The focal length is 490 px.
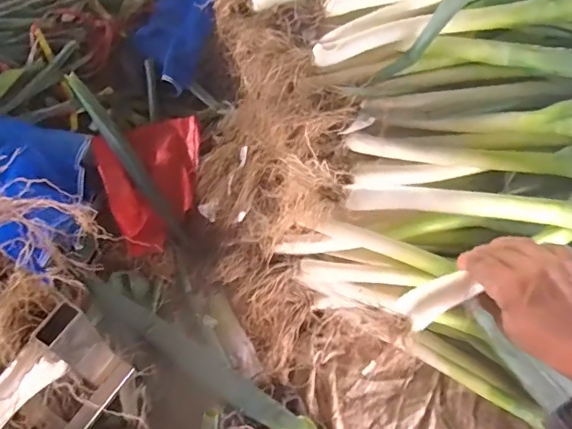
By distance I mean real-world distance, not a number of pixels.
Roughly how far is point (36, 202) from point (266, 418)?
39.9cm

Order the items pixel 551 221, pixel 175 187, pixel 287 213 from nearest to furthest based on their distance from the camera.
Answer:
1. pixel 551 221
2. pixel 287 213
3. pixel 175 187

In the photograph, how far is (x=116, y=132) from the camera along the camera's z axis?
87.5cm

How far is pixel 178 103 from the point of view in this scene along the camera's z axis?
3.010 ft

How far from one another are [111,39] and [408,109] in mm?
633

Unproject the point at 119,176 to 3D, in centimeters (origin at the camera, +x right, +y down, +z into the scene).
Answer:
(-28.6, -6.5, 84.5)

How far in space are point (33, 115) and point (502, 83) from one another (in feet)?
2.49

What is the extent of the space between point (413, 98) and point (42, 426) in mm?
672

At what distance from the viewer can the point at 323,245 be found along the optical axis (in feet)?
2.17

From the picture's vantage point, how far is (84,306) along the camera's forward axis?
0.79 m

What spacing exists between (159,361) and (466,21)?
0.64m

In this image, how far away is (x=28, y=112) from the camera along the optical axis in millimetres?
853

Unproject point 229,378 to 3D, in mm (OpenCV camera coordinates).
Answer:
(-80, 233, 697)

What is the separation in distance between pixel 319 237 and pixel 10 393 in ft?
1.26

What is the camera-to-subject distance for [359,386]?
0.74 meters

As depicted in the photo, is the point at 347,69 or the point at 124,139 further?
the point at 124,139

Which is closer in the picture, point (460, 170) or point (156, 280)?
point (460, 170)

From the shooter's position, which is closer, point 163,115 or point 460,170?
point 460,170

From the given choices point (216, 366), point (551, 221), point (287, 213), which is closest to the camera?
point (551, 221)

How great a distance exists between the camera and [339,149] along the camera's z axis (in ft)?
2.21

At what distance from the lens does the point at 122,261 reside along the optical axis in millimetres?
797

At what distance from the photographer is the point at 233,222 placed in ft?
2.37

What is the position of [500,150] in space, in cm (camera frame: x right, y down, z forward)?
(28.3, -8.5, 64.7)
